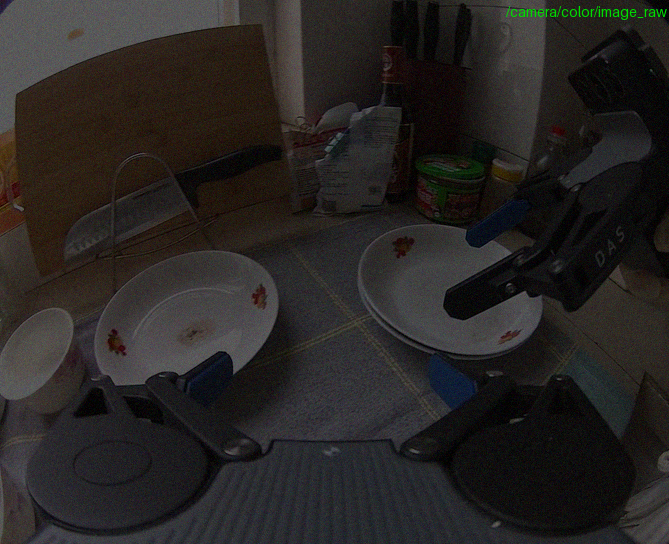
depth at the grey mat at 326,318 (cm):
29
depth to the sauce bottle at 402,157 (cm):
42
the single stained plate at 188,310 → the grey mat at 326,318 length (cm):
14
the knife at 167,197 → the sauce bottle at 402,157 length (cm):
32
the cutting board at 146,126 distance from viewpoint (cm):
28
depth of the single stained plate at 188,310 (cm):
29
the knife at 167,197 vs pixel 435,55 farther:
pixel 435,55
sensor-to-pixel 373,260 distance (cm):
31
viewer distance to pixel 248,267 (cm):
30
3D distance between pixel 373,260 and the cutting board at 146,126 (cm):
30
